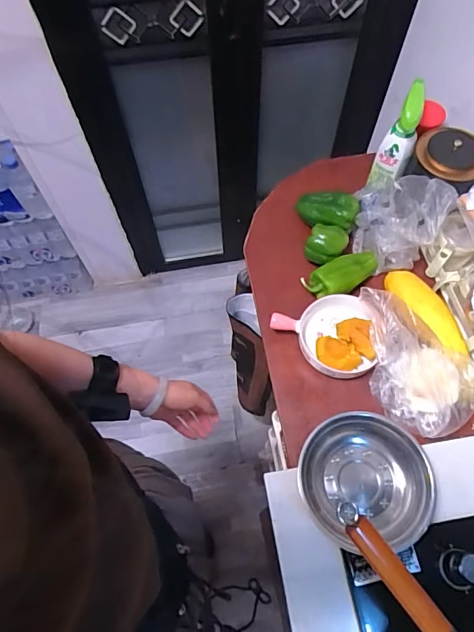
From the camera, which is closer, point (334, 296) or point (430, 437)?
point (430, 437)

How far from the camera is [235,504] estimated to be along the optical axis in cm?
132.9

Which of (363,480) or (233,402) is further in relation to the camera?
(233,402)

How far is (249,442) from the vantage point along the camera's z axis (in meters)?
1.398

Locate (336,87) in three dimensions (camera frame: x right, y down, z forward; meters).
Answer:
(0.248, -0.572, 1.079)

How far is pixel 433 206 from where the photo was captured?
2.445 ft

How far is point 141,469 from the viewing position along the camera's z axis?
0.623 metres

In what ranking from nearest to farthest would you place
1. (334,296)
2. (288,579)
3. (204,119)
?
1. (288,579)
2. (334,296)
3. (204,119)

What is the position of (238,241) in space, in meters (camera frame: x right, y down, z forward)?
(0.006, -0.269, 1.551)

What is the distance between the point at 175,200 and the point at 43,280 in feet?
1.838

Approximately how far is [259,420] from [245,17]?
3.619 feet

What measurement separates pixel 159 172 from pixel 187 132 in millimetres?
184

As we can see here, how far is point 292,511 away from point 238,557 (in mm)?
739

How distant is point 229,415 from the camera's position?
144.5 centimetres

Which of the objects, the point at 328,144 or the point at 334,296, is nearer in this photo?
the point at 334,296

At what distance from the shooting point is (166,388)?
0.612 metres

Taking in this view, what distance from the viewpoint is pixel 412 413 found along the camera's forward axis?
71.4cm

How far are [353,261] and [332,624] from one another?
22.88 inches

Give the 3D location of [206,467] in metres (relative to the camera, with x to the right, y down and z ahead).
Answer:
(-0.098, 0.491, 1.398)

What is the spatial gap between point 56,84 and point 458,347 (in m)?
1.003

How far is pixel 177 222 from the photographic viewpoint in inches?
57.42

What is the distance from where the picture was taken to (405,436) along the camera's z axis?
676mm

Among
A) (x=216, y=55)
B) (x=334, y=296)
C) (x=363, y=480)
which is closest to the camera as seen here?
(x=363, y=480)
